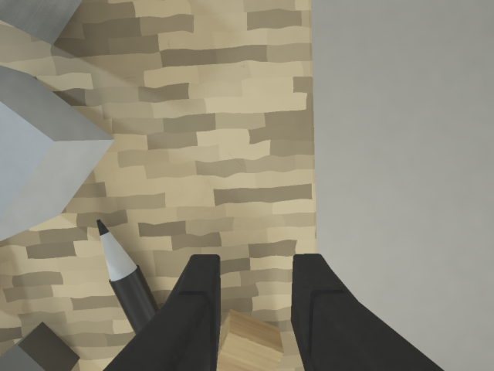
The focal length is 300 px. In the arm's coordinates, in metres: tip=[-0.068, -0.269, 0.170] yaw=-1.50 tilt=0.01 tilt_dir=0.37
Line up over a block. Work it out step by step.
Block: pixel (248, 345)
Spot straight below the gripper: (247, 213)
Error right in the image ~ 0.001 m
Error up in the image ~ -0.074 m
Image right, in the arm's axes = (cos(yaw), sin(yaw)) = (cos(-1.50), sin(-1.50)) = (0.071, -0.997)
Image up, in the arm's axes = (-sin(yaw), cos(yaw)) = (0.997, 0.071)
Move = error right * image right + error up * image up = 0.001 * (0.071, -0.997) + (-0.074) * (0.997, 0.071) = (-0.074, -0.006) m
New position = tip + move = (-0.068, -0.269) + (-0.074, -0.006) = (-0.142, -0.275) m
Distance to move = sqrt((-0.074)**2 + (-0.006)**2) = 0.074 m
Lined up before moving (within 0.02 m)? 0.074 >= 0.02, so no
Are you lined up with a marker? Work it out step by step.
Marker: pixel (127, 282)
Spot straight below the gripper: (247, 213)
Error right in the image ~ -0.071 m
Error up in the image ~ -0.037 m
Image right, in the arm's axes = (cos(yaw), sin(yaw)) = (cos(-1.50), sin(-1.50)) = (0.071, -0.997)
Image up, in the arm's axes = (-sin(yaw), cos(yaw)) = (0.997, 0.071)
Move = error right * image right + error up * image up = -0.071 * (0.071, -0.997) + (-0.037) * (0.997, 0.071) = (-0.042, 0.068) m
New position = tip + move = (-0.068, -0.269) + (-0.042, 0.068) = (-0.110, -0.201) m
Distance to move = sqrt((-0.042)**2 + 0.068**2) = 0.080 m
Lined up (within 0.02 m)? 0.080 >= 0.02, so no
